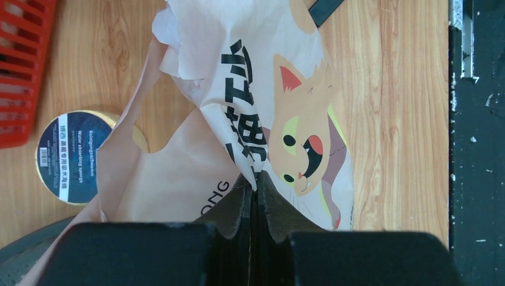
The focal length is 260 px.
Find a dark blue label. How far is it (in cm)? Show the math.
Position in the image: (74, 135)
Opposite edges: (60, 199), (80, 112)
Size in pixels = √((80 − 60)² + (199 − 112)²) = 89 px
Real size ≈ 9.4 cm
Depth = focal length × real size / size in pixels = 260 × 9.4 / 89 = 27.5 cm
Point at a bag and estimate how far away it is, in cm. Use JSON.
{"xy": [239, 52], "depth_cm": 10.8}
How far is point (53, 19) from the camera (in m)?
0.30
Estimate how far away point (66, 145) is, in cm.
26.5
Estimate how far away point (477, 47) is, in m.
0.26
